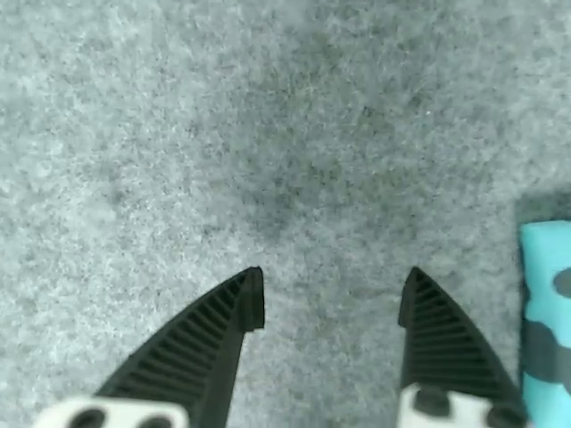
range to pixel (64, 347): 15.0cm
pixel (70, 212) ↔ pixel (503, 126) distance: 14.5cm
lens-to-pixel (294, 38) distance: 12.3cm
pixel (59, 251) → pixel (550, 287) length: 16.5cm
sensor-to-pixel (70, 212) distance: 13.7cm
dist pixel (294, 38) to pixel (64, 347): 13.6cm
